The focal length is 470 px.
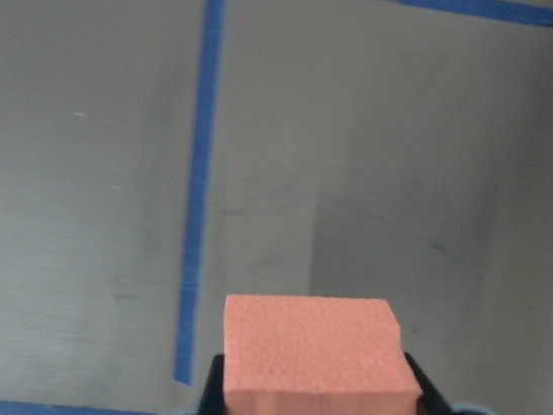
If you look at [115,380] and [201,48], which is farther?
[115,380]

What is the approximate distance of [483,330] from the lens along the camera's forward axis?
26.1 cm

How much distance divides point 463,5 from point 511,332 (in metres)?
0.18

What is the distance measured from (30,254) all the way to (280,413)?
0.17 metres

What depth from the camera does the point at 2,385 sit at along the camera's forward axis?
0.816ft

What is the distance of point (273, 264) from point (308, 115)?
79 millimetres

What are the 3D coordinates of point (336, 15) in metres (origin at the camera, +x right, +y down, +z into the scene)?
(0.029, -0.095, 0.232)

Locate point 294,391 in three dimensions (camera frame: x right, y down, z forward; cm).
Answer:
(0.5, 4.8, 12.3)

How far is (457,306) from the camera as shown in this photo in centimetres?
25.8

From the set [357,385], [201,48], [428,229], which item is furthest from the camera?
[428,229]

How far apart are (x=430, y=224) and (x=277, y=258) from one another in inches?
3.28

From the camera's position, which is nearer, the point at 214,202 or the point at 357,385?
the point at 357,385

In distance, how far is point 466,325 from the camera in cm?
26.0

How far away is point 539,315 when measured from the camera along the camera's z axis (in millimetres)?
262

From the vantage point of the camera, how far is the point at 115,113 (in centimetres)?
23.3

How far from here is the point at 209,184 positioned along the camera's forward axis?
0.789 ft

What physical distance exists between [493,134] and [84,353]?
0.804ft

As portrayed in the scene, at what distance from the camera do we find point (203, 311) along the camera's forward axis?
0.820ft

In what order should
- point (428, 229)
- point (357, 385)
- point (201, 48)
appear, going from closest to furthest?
1. point (357, 385)
2. point (201, 48)
3. point (428, 229)

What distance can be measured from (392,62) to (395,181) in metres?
0.06

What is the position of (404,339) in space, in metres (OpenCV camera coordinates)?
(0.071, 0.073, 0.259)

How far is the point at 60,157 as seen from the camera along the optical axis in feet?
0.77

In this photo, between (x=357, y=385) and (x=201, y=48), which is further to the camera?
(x=201, y=48)
